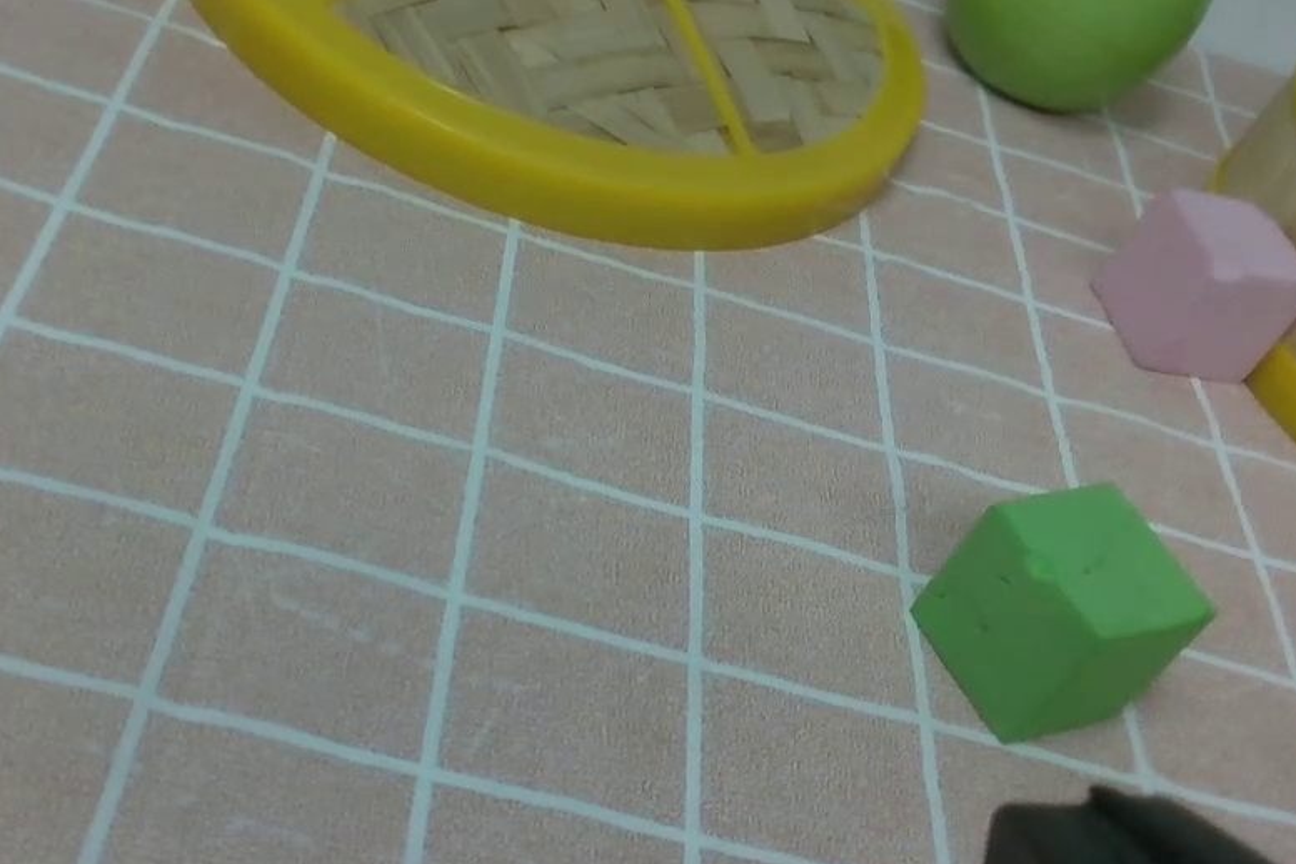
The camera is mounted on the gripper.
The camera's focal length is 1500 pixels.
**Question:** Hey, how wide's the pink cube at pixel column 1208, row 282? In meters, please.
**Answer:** approximately 0.046 meters

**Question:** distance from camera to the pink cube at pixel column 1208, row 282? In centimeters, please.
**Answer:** approximately 37.8 centimeters

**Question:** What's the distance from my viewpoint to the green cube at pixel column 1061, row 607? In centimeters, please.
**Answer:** approximately 27.1 centimeters

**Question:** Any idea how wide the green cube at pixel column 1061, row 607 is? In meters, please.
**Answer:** approximately 0.046 meters

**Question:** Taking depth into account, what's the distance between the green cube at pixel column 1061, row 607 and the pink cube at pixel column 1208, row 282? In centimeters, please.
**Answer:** approximately 15.2 centimeters

